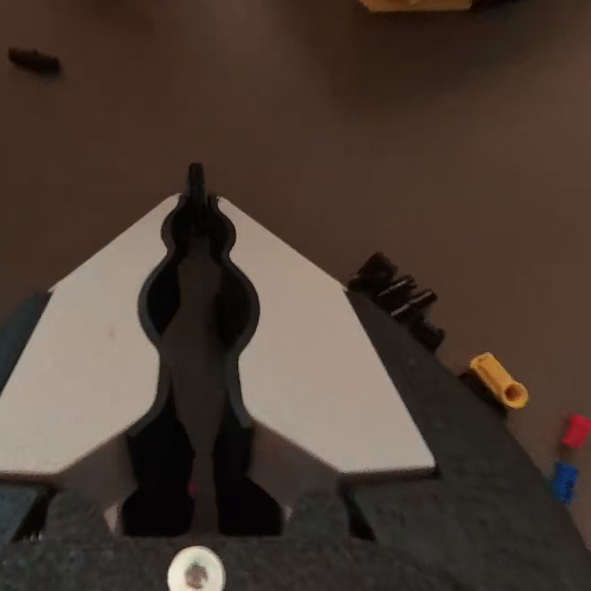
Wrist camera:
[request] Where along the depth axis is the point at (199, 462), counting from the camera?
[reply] 14.8 cm.
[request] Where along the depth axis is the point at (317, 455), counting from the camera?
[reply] 7.0 cm.
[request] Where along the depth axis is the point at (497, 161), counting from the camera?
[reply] 16.8 cm.
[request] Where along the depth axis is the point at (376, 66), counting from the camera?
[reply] 16.2 cm.
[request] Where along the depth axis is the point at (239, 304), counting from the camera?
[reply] 10.1 cm.
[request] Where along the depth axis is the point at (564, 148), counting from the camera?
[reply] 17.2 cm.
